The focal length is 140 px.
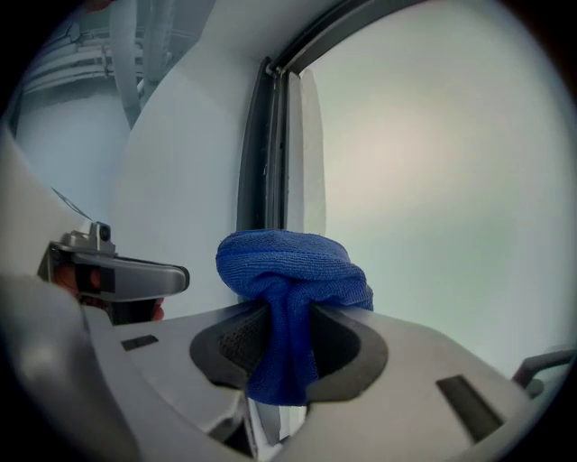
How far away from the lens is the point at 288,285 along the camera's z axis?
9.1cm

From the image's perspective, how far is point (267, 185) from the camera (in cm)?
24.7

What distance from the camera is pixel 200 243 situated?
0.794ft

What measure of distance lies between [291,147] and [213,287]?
1.143 ft

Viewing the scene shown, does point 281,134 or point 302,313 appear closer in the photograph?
point 302,313

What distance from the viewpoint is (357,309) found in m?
0.074

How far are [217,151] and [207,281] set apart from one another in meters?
0.284

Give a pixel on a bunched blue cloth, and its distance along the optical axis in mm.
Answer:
(291,265), 86 mm

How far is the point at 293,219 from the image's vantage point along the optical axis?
27.5 centimetres

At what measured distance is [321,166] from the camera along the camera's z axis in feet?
0.847

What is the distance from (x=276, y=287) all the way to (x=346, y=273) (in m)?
0.049

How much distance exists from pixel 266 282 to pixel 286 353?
6.5 centimetres

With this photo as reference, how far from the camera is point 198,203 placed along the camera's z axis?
24.2 centimetres

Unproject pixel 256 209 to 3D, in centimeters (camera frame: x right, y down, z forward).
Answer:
(-6.7, -4.2, 27.1)

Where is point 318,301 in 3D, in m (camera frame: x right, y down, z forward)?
(0.021, 0.051, 0.089)

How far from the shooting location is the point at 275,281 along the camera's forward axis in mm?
90

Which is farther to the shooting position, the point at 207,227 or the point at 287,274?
the point at 207,227
